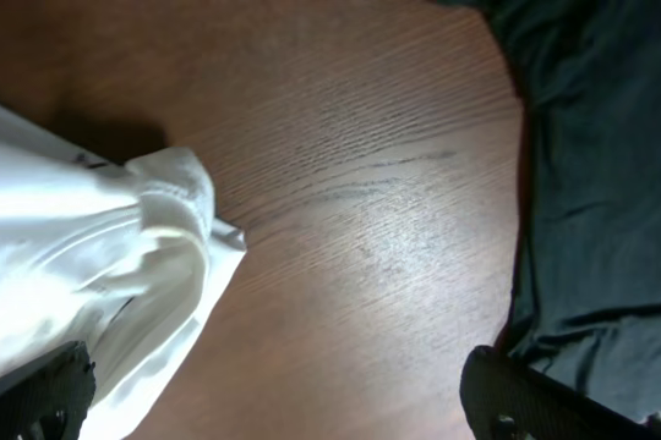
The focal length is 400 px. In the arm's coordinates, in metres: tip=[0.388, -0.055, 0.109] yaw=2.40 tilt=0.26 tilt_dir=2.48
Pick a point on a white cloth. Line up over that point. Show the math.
White cloth: at (50, 254)
Going straight down, the gripper lands at: (218, 197)
Gap right in the picture ~ -0.078 m
Gap up in the picture ~ -0.017 m
Picture right, in the arm's axes = (cos(yaw), sin(yaw)) = (cos(2.40), sin(2.40)) = (-0.737, 0.675)
Picture up, in the arm's axes = (-sin(yaw), cos(yaw)) = (-0.675, -0.737)
Move = gap right * picture right + gap up * picture up = -0.078 * (-0.737, 0.675) + (-0.017) * (-0.675, -0.737) = (0.069, -0.040) m
Goal = tip + move = (0.388, -0.055) + (0.069, -0.040) = (0.457, -0.095) m
Distance to move = sqrt(0.069**2 + (-0.040)**2) = 0.080 m
Lined up before the move (within 0.02 m)? 0.080 >= 0.02, so no
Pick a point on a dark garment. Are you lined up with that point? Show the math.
Dark garment: at (586, 47)
Going straight down, the gripper lands at: (218, 197)
Gap right in the picture ~ 0.192 m
Gap up in the picture ~ 0.072 m
Picture right, in the arm's axes = (cos(yaw), sin(yaw)) = (cos(2.40), sin(2.40)) = (-0.737, 0.675)
Picture up, in the arm's axes = (-sin(yaw), cos(yaw)) = (-0.675, -0.737)
Move = gap right * picture right + gap up * picture up = 0.192 * (-0.737, 0.675) + 0.072 * (-0.675, -0.737) = (-0.190, 0.077) m
Goal = tip + move = (0.388, -0.055) + (-0.190, 0.077) = (0.198, 0.022) m
Distance to move = sqrt((-0.190)**2 + 0.077**2) = 0.205 m
Lined up (within 0.02 m)? 0.205 >= 0.02, so no
